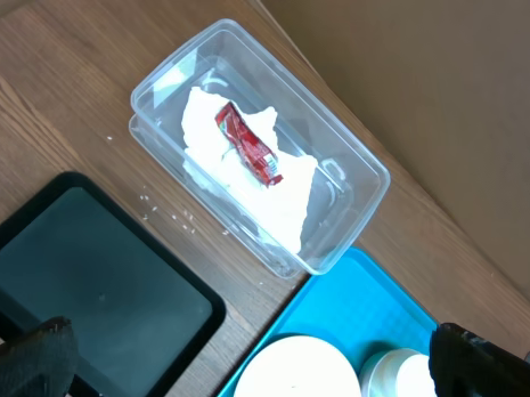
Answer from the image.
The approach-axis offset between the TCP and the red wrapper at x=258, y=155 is 436 millimetres.
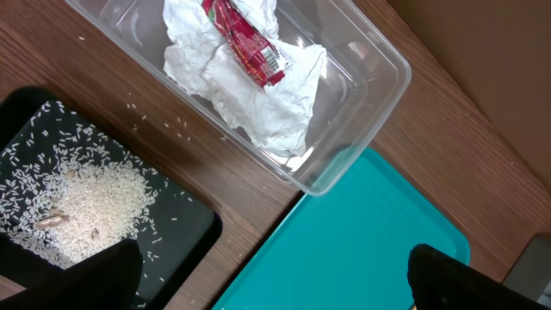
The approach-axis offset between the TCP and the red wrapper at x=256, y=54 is 290 millimetres.
